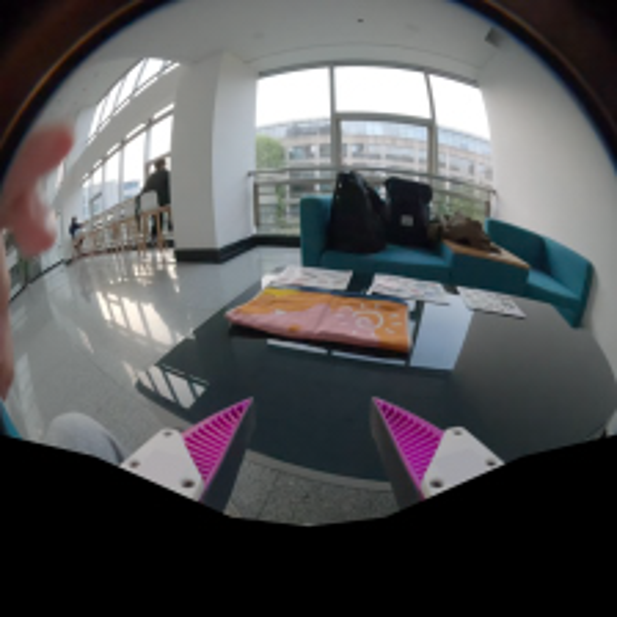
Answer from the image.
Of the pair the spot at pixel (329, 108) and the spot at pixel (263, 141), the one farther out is the spot at pixel (263, 141).
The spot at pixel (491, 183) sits 2.0 m from the camera.
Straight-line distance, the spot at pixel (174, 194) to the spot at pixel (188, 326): 2.1 m.
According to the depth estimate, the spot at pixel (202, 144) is 2.1 m from the camera.
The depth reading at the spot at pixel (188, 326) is 1.4 m.
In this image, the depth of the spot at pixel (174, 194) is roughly 2.4 m.
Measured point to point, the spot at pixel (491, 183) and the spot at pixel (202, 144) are 3.5 m apart.
